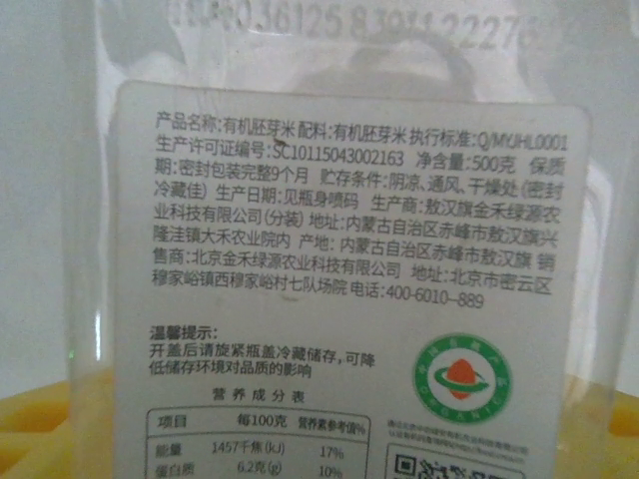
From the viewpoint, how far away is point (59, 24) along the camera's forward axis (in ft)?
0.340

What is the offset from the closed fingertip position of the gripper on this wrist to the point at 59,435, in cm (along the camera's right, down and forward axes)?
(-4.2, -0.3, -3.2)

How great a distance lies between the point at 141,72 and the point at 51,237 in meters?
0.053

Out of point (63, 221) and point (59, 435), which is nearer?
point (59, 435)

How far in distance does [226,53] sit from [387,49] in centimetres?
4.3

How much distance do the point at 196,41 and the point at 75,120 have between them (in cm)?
4.0

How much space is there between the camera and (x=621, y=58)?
0.330 ft

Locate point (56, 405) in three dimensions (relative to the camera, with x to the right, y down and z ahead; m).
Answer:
(-0.047, 0.030, 0.070)

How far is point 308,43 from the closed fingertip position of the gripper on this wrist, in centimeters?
8.5

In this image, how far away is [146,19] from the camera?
10.3 cm

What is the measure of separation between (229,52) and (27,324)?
0.098 m

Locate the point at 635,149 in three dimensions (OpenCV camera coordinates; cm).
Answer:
(8.5, -2.4, 10.4)

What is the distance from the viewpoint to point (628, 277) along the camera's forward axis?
0.105m

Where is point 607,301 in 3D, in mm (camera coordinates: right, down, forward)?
(80, 17, 107)

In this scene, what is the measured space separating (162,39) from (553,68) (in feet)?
0.339

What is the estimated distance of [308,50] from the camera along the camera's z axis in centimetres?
10.2

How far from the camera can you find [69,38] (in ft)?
0.341

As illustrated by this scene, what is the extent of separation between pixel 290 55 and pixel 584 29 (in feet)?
0.251

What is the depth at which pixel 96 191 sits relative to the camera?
0.109 meters

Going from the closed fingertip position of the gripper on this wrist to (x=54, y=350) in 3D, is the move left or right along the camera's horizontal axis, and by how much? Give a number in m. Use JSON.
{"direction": "left", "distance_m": 0.079}

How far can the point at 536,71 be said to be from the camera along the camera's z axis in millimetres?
102

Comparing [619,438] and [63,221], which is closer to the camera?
[619,438]

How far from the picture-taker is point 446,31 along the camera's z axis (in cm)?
10.1

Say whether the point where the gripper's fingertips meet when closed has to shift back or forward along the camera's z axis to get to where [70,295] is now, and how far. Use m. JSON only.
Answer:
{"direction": "forward", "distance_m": 0.019}

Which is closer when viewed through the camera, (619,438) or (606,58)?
(619,438)
